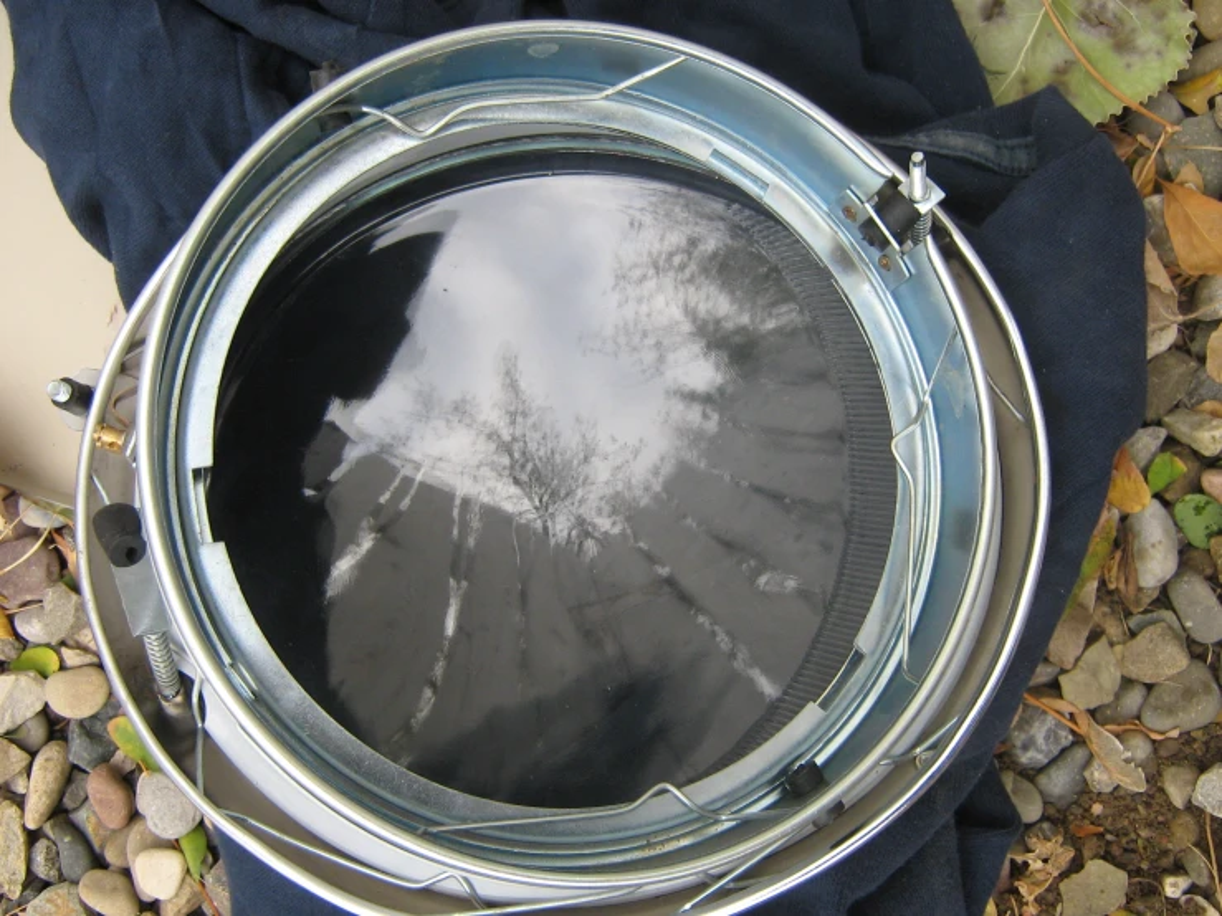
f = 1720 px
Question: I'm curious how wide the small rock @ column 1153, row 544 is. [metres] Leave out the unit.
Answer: 0.02

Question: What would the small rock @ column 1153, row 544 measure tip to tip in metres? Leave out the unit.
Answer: 0.03

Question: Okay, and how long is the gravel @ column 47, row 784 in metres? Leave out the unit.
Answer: 0.04

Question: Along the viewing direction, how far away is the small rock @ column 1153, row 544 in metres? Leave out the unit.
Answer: 0.68

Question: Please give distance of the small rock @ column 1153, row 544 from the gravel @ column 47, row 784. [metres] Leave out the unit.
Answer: 0.46

